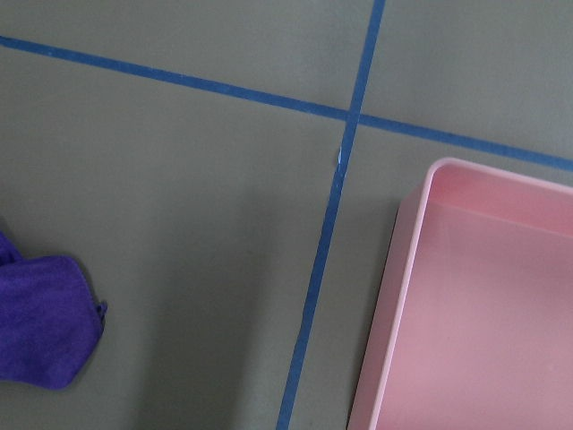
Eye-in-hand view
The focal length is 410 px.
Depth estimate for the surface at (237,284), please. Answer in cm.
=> It's 36.1cm away.
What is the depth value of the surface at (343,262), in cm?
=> Approximately 36.0cm.
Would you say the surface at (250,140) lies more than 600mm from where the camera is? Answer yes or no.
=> no
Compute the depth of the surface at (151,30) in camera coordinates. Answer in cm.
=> I'd estimate 38.4cm.
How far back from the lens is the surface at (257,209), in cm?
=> The camera is 36.6cm from the surface at (257,209).
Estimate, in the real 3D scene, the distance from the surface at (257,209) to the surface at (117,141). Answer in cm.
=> About 14.2cm apart.
